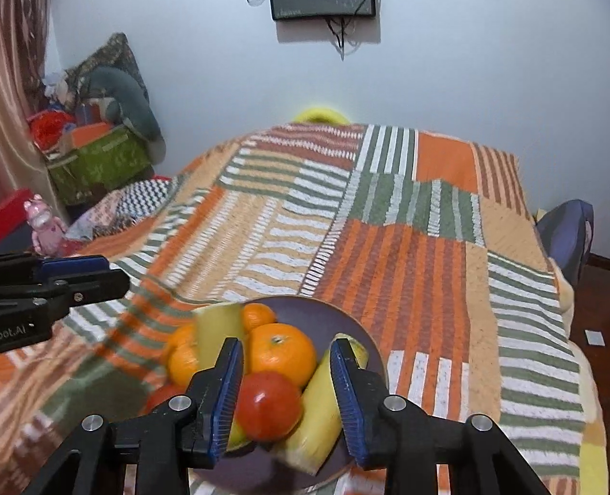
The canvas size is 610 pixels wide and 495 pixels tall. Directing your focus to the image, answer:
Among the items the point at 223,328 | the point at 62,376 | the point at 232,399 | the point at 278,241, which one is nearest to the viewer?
the point at 232,399

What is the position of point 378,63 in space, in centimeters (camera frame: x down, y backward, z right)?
(-73.8, -99.0, 30.2)

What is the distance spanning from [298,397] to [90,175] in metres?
1.45

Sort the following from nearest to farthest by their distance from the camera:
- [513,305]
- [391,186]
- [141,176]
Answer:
[513,305]
[391,186]
[141,176]

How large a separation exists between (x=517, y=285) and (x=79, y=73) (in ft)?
6.25

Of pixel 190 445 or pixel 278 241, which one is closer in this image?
pixel 190 445

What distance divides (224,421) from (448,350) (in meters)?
0.23

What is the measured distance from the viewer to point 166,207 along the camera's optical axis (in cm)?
51.4

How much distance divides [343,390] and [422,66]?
4.062 ft

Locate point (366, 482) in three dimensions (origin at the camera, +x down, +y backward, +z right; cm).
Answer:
(16.3, -15.6, 4.7)

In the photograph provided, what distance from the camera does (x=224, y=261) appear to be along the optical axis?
0.37 m

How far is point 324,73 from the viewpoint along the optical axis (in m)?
1.07

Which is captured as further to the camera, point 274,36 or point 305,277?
point 274,36

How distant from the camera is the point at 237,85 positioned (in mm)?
1187

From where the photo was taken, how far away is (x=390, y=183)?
44.5 cm

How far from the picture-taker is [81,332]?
0.28 meters

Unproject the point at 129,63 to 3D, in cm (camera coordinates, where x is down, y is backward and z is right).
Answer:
(-99.5, -112.5, -87.8)

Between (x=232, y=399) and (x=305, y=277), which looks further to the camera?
(x=305, y=277)

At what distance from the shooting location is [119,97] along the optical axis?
1.14 meters

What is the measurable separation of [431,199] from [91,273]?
423 mm

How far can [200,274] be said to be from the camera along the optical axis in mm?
357

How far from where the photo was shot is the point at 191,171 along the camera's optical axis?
1.880 feet

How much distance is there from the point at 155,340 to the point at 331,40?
1.20 metres
